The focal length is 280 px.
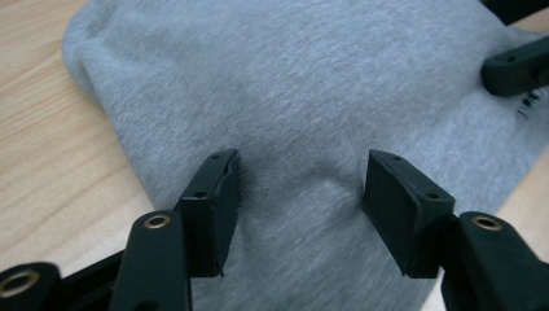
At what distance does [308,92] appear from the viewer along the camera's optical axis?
0.117m

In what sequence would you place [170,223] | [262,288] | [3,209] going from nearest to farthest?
[170,223]
[262,288]
[3,209]

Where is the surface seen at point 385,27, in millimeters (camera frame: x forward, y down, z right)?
(126, -58, 50)

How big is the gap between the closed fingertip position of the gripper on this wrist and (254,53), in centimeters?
5.3

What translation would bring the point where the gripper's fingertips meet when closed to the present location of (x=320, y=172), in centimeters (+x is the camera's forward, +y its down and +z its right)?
(-1.6, -0.2, 0.6)

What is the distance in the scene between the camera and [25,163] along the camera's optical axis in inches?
4.80

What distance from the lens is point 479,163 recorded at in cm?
10.9

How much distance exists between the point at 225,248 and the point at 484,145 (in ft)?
0.361

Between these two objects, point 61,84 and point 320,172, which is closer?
point 320,172

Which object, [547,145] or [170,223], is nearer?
[170,223]

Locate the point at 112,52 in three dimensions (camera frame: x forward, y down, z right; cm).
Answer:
(12.9, -4.8, -7.5)

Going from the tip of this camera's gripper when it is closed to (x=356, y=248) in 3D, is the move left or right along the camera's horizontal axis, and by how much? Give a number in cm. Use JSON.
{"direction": "right", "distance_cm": 1.7}

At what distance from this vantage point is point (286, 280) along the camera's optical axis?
0.283 feet

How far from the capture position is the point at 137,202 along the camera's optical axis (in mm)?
113

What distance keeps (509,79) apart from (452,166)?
0.160 ft

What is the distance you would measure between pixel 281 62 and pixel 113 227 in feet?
0.316

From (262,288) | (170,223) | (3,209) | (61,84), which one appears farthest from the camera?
(61,84)

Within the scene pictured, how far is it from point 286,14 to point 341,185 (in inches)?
2.99

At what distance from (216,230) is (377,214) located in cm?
5.0

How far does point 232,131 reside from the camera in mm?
99

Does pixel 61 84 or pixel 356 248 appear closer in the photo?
pixel 356 248

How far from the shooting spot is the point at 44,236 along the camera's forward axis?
10.8 centimetres

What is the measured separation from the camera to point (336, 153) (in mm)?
98

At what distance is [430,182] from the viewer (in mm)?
75

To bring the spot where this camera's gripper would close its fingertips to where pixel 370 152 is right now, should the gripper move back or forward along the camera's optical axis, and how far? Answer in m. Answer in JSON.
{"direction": "back", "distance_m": 0.020}

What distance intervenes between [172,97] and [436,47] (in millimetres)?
121

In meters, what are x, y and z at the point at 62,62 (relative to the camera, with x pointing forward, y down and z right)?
(0.152, -0.051, -0.115)
